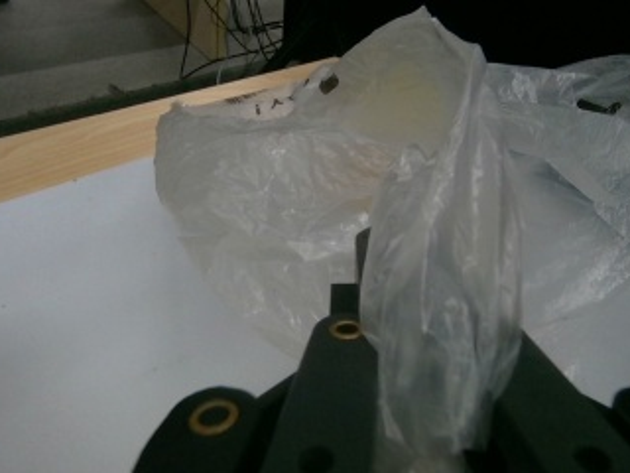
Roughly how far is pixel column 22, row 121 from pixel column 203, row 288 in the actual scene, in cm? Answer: 125 centimetres
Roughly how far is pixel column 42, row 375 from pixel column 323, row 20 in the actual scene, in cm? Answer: 134 centimetres
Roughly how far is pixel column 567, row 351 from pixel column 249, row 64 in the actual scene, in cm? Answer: 157 centimetres
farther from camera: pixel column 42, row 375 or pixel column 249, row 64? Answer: pixel column 249, row 64
